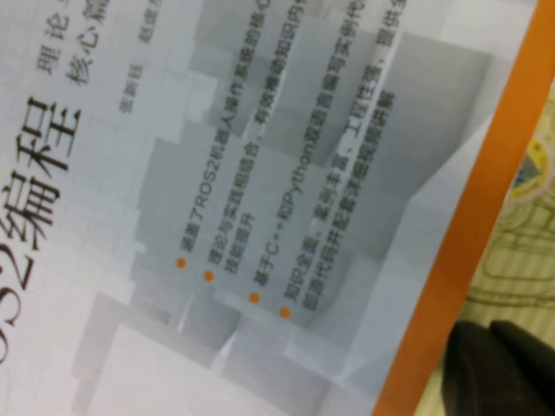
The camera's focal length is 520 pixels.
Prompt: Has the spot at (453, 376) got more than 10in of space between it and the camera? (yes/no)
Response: No

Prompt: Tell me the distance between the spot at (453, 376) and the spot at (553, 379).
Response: Approximately 1.0in

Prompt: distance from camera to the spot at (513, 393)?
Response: Approximately 3.4in

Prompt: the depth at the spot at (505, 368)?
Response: Approximately 3.7in

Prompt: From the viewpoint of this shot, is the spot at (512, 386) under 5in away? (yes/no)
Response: Yes

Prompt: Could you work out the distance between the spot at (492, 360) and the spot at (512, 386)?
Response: Approximately 0.3in

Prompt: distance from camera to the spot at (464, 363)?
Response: Approximately 4.1in

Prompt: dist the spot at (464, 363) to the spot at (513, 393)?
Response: Approximately 0.7in

